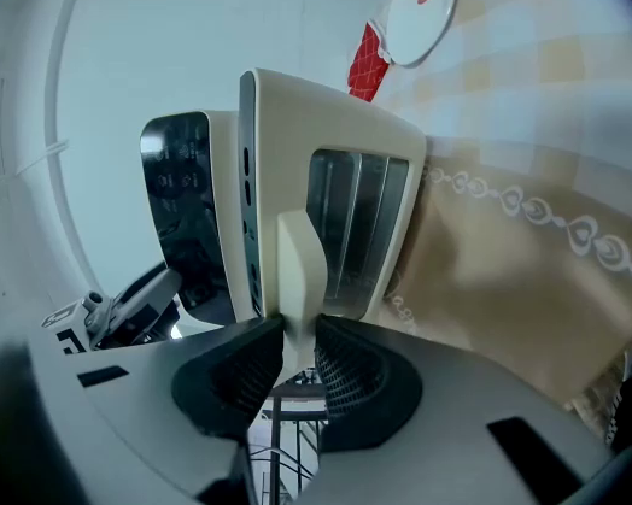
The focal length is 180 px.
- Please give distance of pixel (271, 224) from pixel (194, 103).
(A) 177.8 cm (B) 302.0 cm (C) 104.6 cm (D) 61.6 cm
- D
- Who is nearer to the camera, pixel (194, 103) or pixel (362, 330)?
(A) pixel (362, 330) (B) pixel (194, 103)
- A
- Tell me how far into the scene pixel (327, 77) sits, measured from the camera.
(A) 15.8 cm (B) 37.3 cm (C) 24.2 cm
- B
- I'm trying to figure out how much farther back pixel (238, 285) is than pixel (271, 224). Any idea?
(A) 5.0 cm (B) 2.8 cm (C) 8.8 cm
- C
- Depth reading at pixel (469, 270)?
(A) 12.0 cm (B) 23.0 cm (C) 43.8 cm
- A
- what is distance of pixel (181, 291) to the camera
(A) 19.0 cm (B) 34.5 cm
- A
